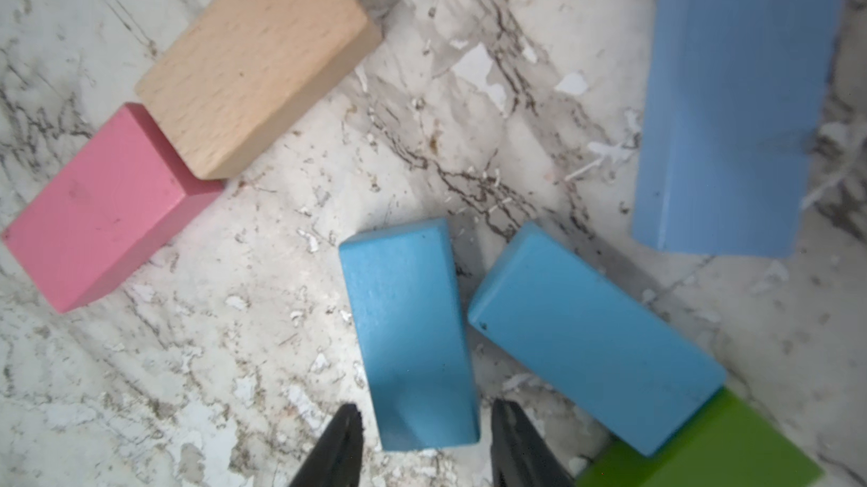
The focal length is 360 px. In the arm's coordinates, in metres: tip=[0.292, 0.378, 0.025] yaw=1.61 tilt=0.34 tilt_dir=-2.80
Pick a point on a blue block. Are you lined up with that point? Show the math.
Blue block: at (412, 331)
Where the gripper would land: (422, 419)
Gap right in the picture ~ -0.002 m
Gap up in the picture ~ 0.024 m
Picture right, in the arm's axes = (cos(yaw), sin(yaw)) = (cos(1.61), sin(1.61)) = (-0.039, 0.999)
Picture up, in the arm's axes = (-sin(yaw), cos(yaw)) = (-0.999, -0.039)
Move = gap right * picture right + gap up * picture up = -0.002 * (-0.039, 0.999) + 0.024 * (-0.999, -0.039) = (-0.024, -0.003) m
Target = tip + move = (0.292, 0.378) + (-0.024, -0.003) = (0.268, 0.375) m
Distance to move = sqrt((-0.024)**2 + (-0.003)**2) = 0.024 m
Lined up (within 0.02 m)? 0.024 >= 0.02, so no
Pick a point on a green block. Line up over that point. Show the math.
Green block: at (700, 468)
Where the gripper would land: (422, 419)
Gap right in the picture ~ 0.071 m
Gap up in the picture ~ -0.006 m
Picture right, in the arm's axes = (cos(yaw), sin(yaw)) = (cos(1.61), sin(1.61)) = (-0.039, 0.999)
Picture up, in the arm's axes = (-sin(yaw), cos(yaw)) = (-0.999, -0.039)
Move = gap right * picture right + gap up * picture up = 0.071 * (-0.039, 0.999) + (-0.006) * (-0.999, -0.039) = (0.003, 0.071) m
Target = tip + move = (0.292, 0.378) + (0.003, 0.071) = (0.295, 0.449) m
Distance to move = sqrt(0.003**2 + 0.071**2) = 0.071 m
Lined up to begin with (within 0.02 m)? 0.071 >= 0.02, so no
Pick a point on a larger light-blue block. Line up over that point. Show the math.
Larger light-blue block: at (734, 95)
Where the gripper would land: (422, 419)
Gap right in the picture ~ 0.068 m
Gap up in the picture ~ 0.078 m
Picture right, in the arm's axes = (cos(yaw), sin(yaw)) = (cos(1.61), sin(1.61)) = (-0.039, 0.999)
Picture up, in the arm's axes = (-sin(yaw), cos(yaw)) = (-0.999, -0.039)
Move = gap right * picture right + gap up * picture up = 0.068 * (-0.039, 0.999) + 0.078 * (-0.999, -0.039) = (-0.081, 0.065) m
Target = tip + move = (0.292, 0.378) + (-0.081, 0.065) = (0.211, 0.443) m
Distance to move = sqrt((-0.081)**2 + 0.065**2) = 0.104 m
Lined up to begin with (within 0.02 m)? 0.104 >= 0.02, so no
